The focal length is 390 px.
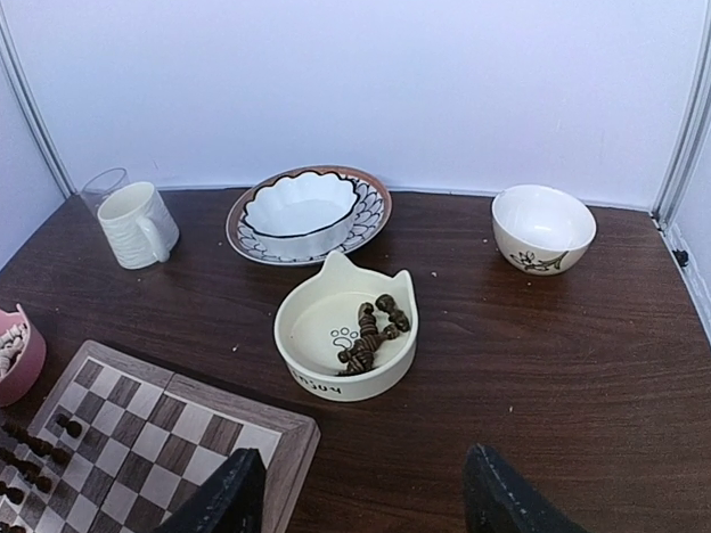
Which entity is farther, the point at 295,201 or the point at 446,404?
the point at 295,201

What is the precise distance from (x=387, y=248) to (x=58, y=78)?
2.342ft

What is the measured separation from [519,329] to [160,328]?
38.5 centimetres

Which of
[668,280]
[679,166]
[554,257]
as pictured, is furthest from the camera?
[679,166]

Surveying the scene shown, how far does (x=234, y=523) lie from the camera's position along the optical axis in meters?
0.071

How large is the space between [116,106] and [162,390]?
0.542 metres

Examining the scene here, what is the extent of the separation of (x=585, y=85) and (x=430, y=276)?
33.0 cm

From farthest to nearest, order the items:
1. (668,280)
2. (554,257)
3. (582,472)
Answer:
(668,280) → (554,257) → (582,472)

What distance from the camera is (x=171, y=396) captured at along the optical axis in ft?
0.997

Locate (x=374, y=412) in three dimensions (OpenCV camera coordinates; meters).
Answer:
(0.016, 0.123, 0.309)

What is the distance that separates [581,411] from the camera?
0.280 metres

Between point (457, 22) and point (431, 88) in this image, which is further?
point (431, 88)

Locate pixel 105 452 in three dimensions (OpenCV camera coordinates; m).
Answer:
(-0.219, 0.164, 0.263)

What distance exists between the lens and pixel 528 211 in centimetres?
41.9

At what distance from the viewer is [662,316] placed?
334 mm

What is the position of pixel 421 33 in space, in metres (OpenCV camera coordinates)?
(0.082, -0.291, 0.418)

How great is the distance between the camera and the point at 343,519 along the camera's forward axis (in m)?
0.245

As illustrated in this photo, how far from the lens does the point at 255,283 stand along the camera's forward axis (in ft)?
1.434

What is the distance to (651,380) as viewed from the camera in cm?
28.5

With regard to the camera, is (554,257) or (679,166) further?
(679,166)

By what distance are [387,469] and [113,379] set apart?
27.2cm

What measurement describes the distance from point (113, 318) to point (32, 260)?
1.051 feet

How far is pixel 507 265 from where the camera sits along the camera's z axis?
1.371 ft
